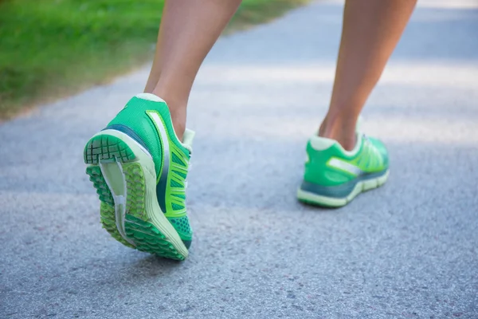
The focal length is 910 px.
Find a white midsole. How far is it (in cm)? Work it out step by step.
Pixel: (149, 193)
Opposite edges: (119, 131), (184, 255)
Size in pixels = sqrt((184 - 119)**2 + (255 - 131)**2) = 140 px
Actual size ~ 20.0 cm
Depth = focal length * actual size / size in pixels = 910 * 20.0 / 140 = 130.0 cm
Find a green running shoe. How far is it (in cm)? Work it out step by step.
Pixel: (143, 178)
Opposite edges: (131, 100), (156, 254)
Size in pixels = sqrt((156 - 131)**2 + (254 - 100)**2) = 156 px
Actual size ~ 22.3 cm
Depth = focal length * actual size / size in pixels = 910 * 22.3 / 156 = 130.1 cm
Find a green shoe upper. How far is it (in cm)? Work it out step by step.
Pixel: (162, 154)
Opposite edges: (139, 95), (190, 243)
Size in pixels = sqrt((190 - 139)**2 + (243 - 95)**2) = 157 px
Actual size ~ 22.8 cm
Depth = focal length * actual size / size in pixels = 910 * 22.8 / 157 = 132.2 cm
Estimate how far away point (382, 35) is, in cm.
160.8
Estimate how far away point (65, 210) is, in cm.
164.1
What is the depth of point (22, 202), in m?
1.675
